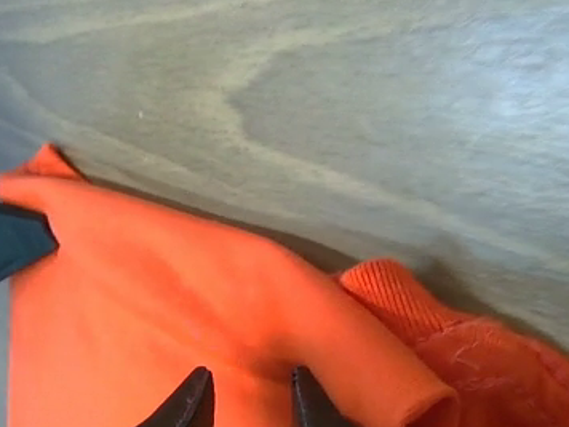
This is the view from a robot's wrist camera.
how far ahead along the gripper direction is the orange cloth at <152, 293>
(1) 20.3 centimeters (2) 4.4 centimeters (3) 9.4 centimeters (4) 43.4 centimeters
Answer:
2
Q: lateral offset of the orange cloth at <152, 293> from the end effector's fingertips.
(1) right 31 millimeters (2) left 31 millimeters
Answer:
2
